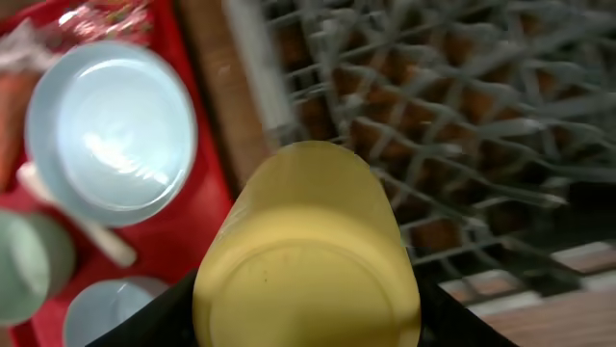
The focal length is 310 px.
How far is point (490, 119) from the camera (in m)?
0.280
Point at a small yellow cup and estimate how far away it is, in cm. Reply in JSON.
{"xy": [308, 252], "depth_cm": 7.0}
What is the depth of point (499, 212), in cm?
28.2
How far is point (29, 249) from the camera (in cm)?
35.5
